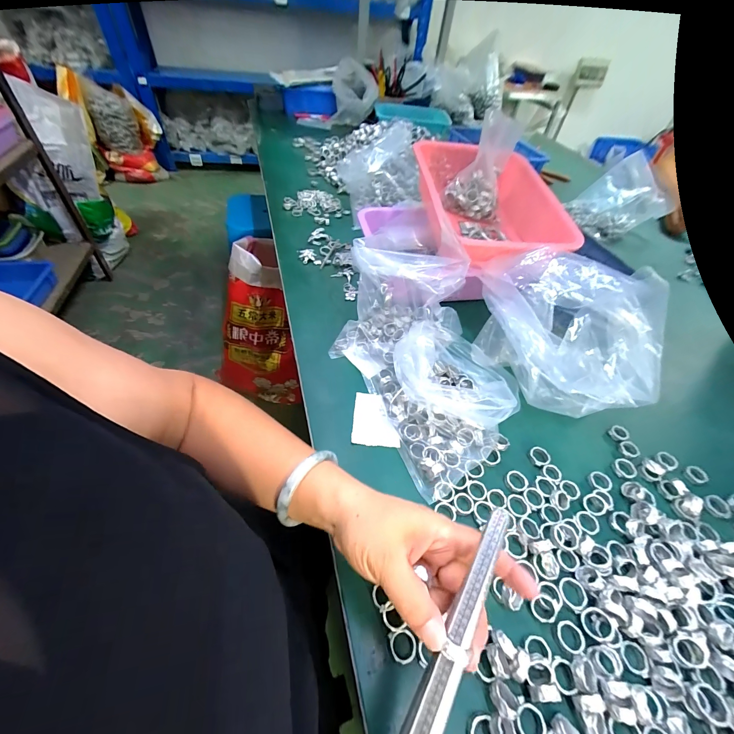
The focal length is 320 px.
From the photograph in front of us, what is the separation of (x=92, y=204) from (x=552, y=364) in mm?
1767

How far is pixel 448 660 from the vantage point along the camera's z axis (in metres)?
0.18

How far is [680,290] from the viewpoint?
65.4cm

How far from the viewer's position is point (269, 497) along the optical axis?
0.882 ft

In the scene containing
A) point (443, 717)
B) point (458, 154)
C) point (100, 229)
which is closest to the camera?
point (443, 717)

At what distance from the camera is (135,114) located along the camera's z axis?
1818 mm

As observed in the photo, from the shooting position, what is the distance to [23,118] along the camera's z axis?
1035mm

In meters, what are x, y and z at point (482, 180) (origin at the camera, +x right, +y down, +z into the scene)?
(0.211, -0.340, 0.583)

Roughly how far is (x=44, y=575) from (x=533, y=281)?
1.602ft

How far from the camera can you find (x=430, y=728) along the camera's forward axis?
17.3cm

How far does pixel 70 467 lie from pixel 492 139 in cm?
65.8

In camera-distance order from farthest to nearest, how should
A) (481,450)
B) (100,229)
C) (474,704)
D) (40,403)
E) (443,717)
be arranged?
(100,229) > (481,450) > (474,704) > (443,717) > (40,403)

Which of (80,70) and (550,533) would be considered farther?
(80,70)

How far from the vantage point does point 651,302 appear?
358mm

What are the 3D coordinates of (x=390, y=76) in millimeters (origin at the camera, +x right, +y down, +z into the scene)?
(98, -1175, 1284)

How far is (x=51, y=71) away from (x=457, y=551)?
2804 millimetres

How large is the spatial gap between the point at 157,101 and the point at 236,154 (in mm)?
460

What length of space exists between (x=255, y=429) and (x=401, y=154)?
0.78 metres

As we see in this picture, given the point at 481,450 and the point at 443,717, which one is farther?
the point at 481,450

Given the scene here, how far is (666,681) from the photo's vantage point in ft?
0.82

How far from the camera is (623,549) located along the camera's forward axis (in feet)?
1.02

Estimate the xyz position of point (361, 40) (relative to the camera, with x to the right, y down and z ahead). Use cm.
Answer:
(-2.6, -168.5, 163.5)

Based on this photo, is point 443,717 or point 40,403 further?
point 443,717
